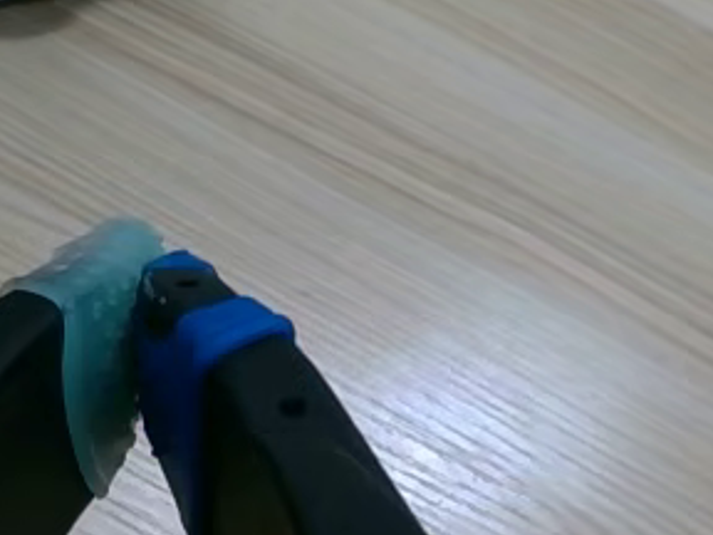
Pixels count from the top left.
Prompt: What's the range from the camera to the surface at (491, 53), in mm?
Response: Maybe 393mm.

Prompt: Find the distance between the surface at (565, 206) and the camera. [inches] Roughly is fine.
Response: 14in from the camera.

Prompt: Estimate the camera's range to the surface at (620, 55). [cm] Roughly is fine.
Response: Around 41cm.

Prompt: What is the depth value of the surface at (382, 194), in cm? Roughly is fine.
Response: Maybe 34cm.

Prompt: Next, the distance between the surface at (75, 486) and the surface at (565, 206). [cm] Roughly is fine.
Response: Somewhere around 28cm.

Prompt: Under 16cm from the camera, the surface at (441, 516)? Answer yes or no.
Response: No.

